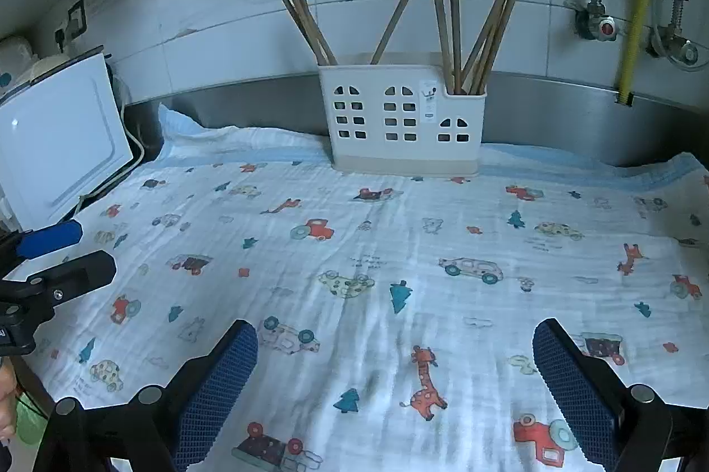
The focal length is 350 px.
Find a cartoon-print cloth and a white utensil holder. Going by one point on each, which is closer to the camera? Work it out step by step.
Cartoon-print cloth: at (395, 430), depth ≈ 18.3 cm
White utensil holder: at (395, 119), depth ≈ 38.6 cm
Depths: 18.3 < 38.6
Answer: cartoon-print cloth
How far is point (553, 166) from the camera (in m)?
0.437
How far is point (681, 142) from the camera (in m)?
0.391
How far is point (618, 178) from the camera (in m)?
0.396
